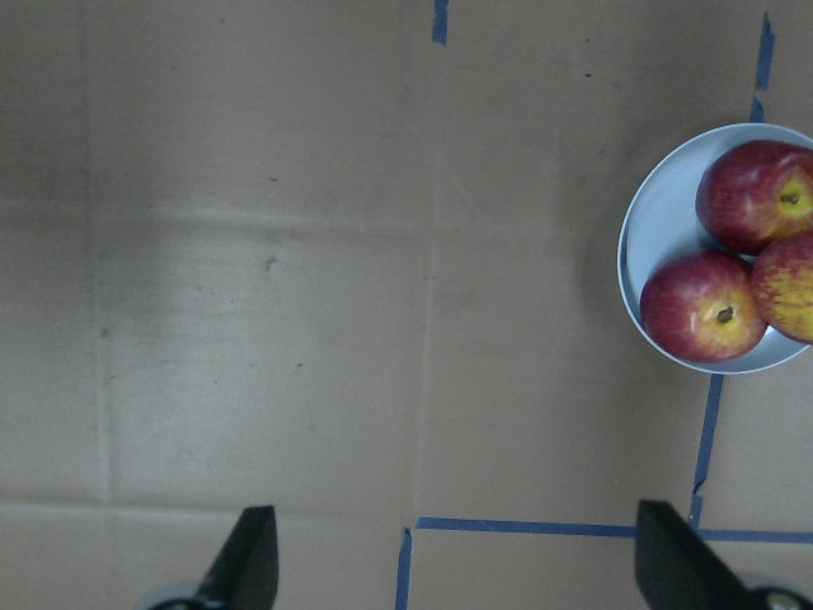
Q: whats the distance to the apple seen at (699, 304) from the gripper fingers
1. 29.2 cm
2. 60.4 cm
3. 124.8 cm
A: 1. 29.2 cm
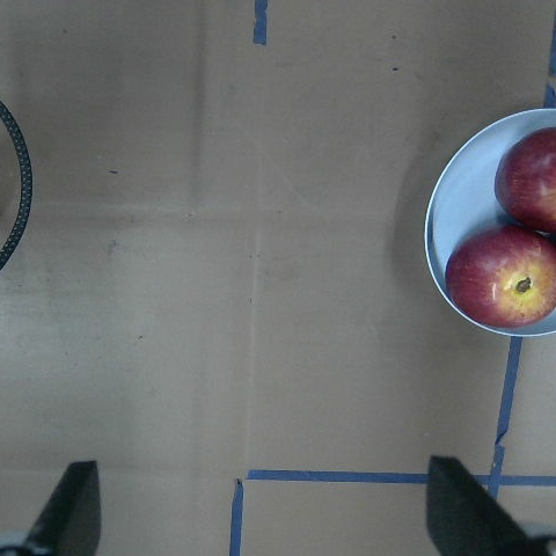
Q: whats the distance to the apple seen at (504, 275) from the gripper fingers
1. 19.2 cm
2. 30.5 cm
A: 2. 30.5 cm
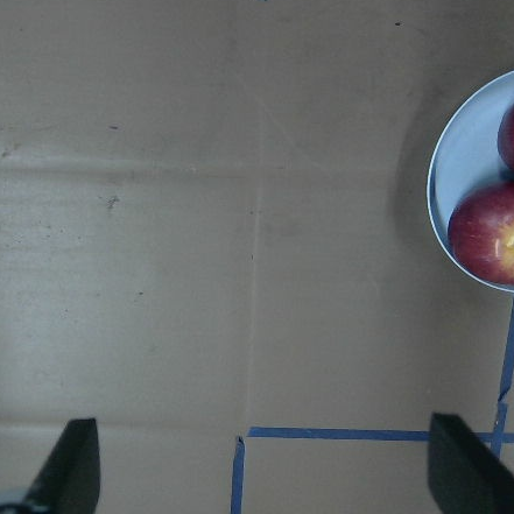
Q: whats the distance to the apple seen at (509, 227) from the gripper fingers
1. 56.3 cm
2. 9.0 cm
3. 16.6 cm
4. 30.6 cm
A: 4. 30.6 cm
